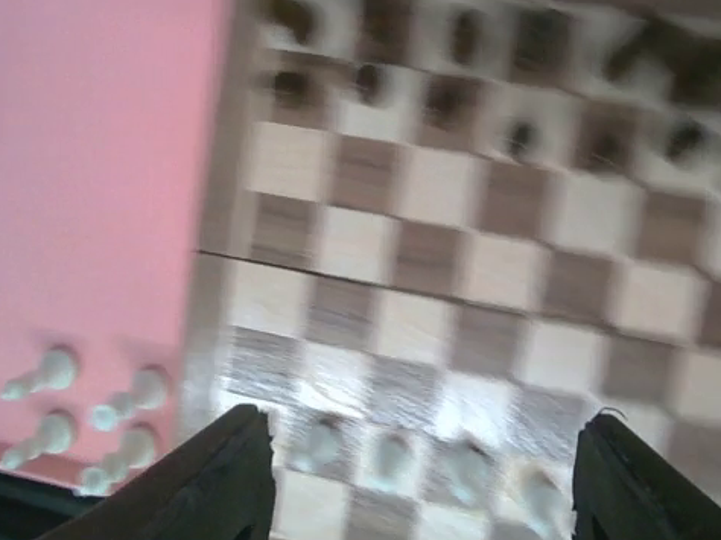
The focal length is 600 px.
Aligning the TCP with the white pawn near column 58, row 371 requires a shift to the left.
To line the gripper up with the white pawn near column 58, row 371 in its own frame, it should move 18.3 cm to the left and 11.5 cm down.
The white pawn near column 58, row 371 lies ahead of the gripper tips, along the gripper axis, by 15.7 cm.
